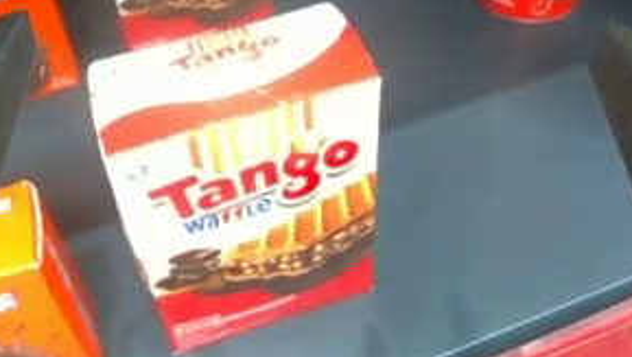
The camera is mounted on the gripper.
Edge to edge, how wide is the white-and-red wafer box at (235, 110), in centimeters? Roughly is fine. 10
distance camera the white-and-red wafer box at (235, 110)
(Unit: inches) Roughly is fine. 9
